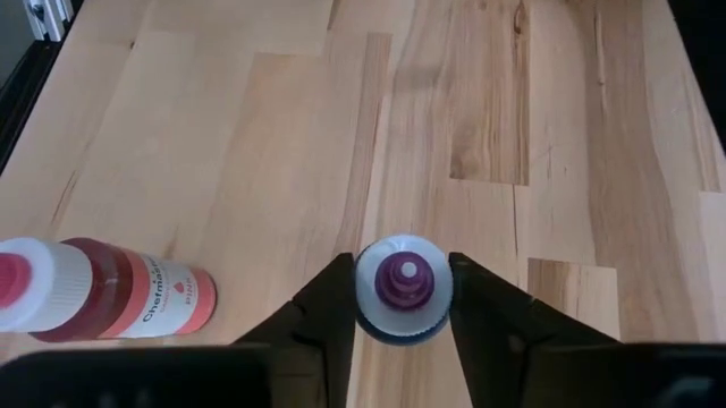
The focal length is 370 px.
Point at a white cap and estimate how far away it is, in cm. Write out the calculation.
Position in the image: (47, 273)
Edge pixels: (45, 243), (45, 330)
Apparent span = 330 - 243 = 87 px
True span: about 2.6 cm
Distance = focal length * true span / apparent span = 370 * 2.6 / 87 = 11.1 cm
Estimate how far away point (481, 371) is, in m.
0.08
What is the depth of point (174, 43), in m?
0.25
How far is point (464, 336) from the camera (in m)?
0.09
